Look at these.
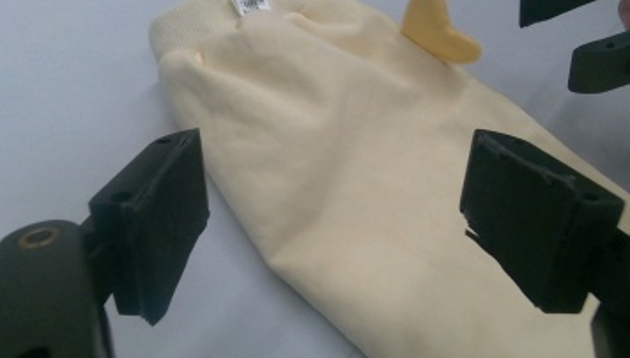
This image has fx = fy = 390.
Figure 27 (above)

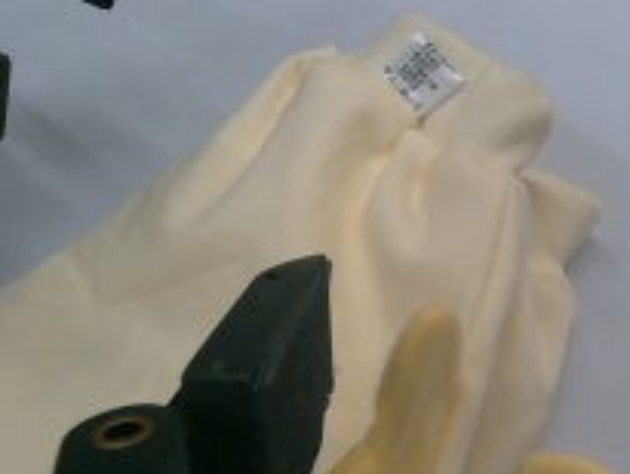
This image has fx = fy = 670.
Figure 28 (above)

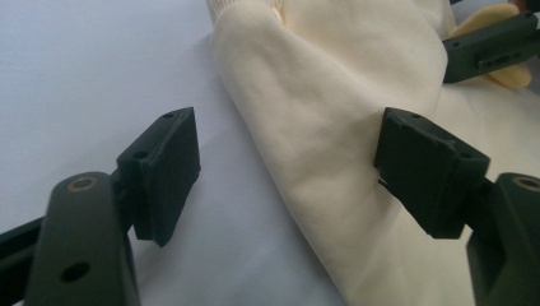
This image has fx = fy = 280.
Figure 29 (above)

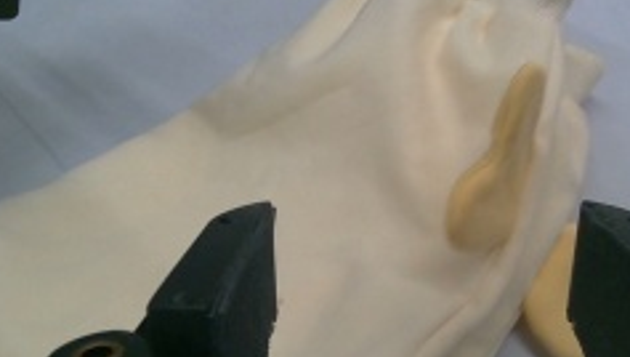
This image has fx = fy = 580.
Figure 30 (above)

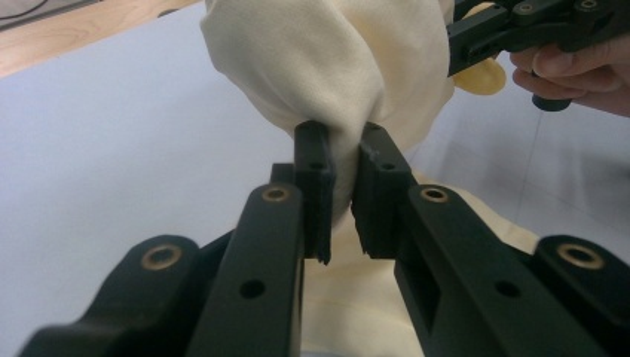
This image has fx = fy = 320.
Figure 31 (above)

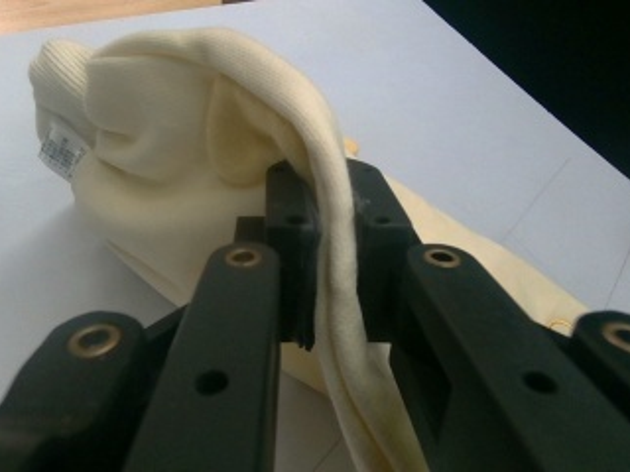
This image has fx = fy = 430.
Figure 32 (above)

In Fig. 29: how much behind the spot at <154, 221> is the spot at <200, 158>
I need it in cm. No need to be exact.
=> 4cm
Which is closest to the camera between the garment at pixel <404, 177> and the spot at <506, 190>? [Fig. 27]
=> The spot at <506, 190>
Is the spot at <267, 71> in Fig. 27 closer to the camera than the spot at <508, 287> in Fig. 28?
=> No
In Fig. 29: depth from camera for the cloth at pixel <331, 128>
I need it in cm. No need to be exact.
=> 10cm
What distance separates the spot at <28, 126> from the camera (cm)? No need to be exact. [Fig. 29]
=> 11cm
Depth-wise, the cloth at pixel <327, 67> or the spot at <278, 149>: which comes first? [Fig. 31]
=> The cloth at pixel <327, 67>
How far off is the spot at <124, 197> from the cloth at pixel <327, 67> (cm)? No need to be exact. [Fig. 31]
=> 17cm
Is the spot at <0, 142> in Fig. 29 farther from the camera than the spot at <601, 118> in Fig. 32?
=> No
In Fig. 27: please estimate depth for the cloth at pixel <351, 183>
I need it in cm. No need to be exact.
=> 19cm
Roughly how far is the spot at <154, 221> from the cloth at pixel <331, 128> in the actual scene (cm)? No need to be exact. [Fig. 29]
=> 6cm
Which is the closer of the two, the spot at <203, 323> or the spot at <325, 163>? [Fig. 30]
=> The spot at <203, 323>
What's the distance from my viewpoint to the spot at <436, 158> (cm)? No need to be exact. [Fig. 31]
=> 28cm
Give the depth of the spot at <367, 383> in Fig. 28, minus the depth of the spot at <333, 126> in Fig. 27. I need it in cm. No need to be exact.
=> -3cm
